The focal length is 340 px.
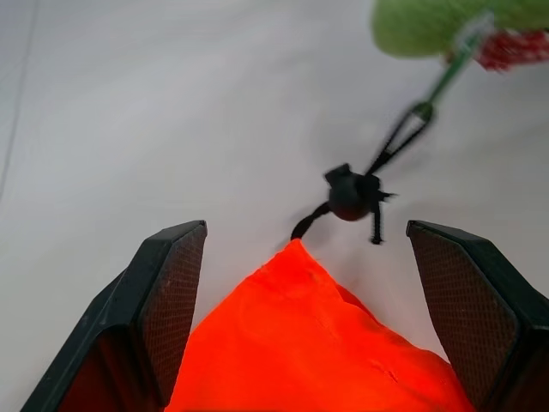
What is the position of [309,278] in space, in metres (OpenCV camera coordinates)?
(0.013, 0.027, 0.131)

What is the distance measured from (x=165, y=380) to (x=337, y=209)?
79mm

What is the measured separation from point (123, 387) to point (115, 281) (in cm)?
1.9

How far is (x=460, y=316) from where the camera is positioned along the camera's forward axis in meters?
0.075

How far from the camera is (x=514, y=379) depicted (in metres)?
0.061

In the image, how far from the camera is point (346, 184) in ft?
0.407

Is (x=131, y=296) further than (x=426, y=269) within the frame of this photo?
No

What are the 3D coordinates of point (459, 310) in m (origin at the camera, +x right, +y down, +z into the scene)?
(0.041, 0.023, 0.075)

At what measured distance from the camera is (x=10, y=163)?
0.869 feet

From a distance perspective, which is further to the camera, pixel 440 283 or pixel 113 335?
pixel 440 283

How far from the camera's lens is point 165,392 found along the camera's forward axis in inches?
2.62

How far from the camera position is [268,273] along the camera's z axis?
5.34 inches

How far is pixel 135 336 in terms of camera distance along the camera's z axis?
59 millimetres

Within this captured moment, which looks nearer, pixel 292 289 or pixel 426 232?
pixel 426 232

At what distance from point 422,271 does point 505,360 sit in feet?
0.122

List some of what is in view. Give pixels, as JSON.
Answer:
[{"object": "cord", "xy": [390, 142]}]

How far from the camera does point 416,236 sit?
101 millimetres

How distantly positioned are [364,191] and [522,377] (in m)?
0.073
